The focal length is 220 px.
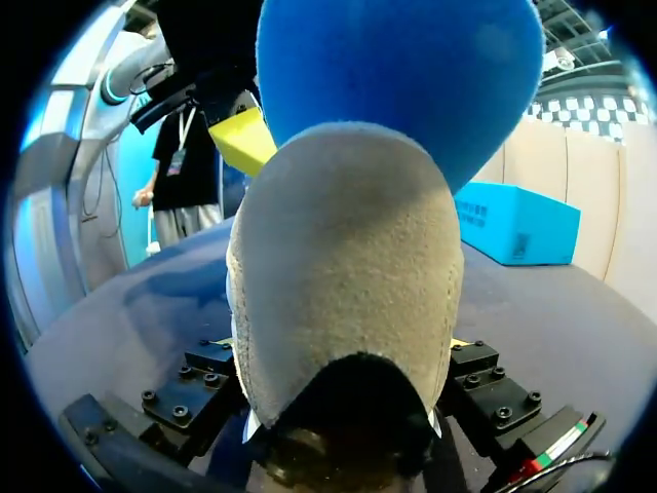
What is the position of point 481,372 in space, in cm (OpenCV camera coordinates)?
(5.6, 4.8, 6.4)

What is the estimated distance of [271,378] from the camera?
0.051 meters

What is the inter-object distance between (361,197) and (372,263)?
0.052 feet

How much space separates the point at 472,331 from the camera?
0.511 feet

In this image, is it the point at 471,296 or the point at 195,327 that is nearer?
the point at 195,327

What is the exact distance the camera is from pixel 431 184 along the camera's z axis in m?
0.054

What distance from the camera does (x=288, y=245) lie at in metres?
0.051

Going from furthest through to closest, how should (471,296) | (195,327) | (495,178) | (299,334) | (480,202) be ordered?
(495,178), (480,202), (471,296), (195,327), (299,334)

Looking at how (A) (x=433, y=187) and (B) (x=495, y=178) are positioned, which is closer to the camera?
(A) (x=433, y=187)

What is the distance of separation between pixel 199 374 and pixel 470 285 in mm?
284

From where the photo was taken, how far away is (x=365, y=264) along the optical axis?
0.164 feet

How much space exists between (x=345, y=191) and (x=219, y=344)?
0.087m

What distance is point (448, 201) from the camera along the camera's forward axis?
5.7cm

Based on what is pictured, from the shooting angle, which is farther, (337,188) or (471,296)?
(471,296)

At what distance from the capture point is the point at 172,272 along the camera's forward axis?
234 mm

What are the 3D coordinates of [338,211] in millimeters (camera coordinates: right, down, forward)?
(-1, -10, 50)

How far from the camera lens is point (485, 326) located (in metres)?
0.160

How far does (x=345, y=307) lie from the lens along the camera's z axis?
0.161 ft

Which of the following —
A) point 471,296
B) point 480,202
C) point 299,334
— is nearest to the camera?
point 299,334

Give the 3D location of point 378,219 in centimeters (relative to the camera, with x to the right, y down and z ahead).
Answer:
(0.8, -0.8, 5.1)

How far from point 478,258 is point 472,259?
23mm

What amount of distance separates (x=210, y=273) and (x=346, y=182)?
262mm

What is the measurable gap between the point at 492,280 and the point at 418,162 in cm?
28.1
